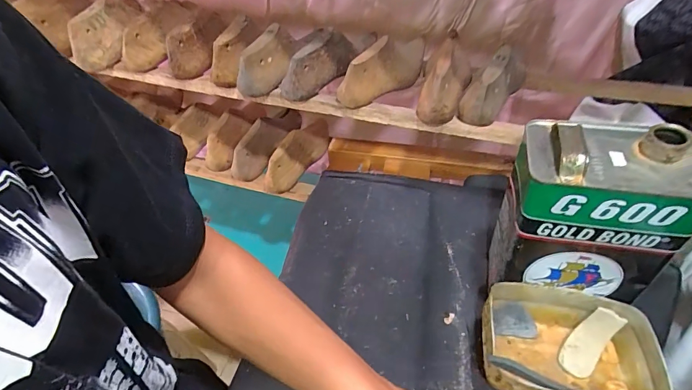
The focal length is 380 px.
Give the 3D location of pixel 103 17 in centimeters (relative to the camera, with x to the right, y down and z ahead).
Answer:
(-42.5, -31.1, 67.3)

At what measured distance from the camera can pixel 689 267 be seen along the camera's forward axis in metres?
0.643

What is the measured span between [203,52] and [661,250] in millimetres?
693

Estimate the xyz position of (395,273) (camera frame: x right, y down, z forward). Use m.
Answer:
(0.074, 0.118, 0.580)

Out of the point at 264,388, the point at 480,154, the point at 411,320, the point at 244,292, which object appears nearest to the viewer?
the point at 244,292

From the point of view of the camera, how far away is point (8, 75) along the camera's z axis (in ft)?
0.599

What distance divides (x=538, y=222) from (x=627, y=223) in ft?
0.263

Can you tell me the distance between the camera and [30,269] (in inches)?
7.20

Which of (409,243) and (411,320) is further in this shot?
(409,243)

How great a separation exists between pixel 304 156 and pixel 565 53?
582 mm

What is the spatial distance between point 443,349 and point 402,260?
0.140 m

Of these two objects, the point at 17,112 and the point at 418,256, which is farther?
the point at 418,256

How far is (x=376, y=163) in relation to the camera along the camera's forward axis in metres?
0.772

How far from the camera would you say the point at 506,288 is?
48.4 centimetres

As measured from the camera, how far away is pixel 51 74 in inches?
8.35

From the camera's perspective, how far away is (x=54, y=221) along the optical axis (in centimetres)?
22.2

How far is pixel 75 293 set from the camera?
8.33 inches

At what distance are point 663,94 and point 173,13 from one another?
85.0 cm

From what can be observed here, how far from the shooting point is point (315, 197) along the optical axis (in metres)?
0.718

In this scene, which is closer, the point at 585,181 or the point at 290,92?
the point at 585,181

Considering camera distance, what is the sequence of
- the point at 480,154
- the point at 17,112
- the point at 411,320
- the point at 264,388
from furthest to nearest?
the point at 480,154
the point at 411,320
the point at 264,388
the point at 17,112

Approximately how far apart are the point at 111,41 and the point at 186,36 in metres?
0.151

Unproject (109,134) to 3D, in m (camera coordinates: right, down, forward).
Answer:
(-0.155, -0.040, 0.252)
